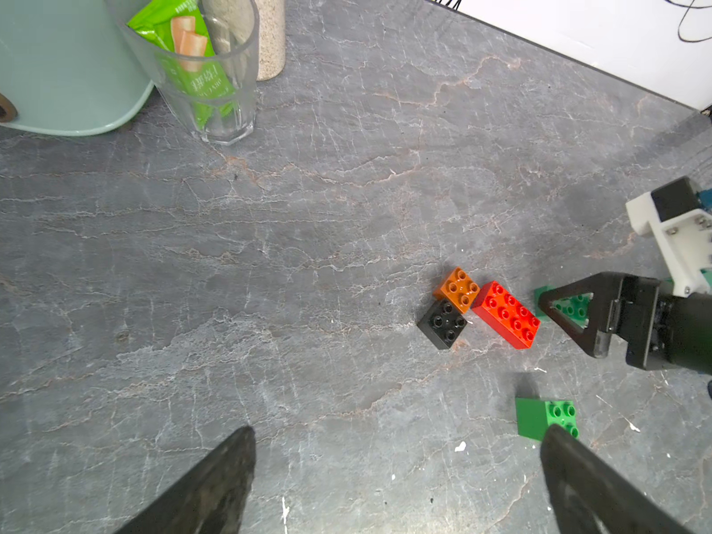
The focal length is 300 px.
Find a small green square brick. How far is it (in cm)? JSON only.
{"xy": [540, 414], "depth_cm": 26.4}
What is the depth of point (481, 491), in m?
0.259
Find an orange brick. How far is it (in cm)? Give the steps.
Position in the image: (459, 290)
Edges: (444, 279), (471, 303)
Size in the image = sqrt((471 - 444)**2 + (303 - 279)**2) = 36 px
Actual size ~ 3.3 cm
Distance from the camera = focal length * actual size / size in the image = 300 * 3.3 / 36 = 27.5 cm
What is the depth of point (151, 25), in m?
0.191
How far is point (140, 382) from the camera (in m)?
0.202
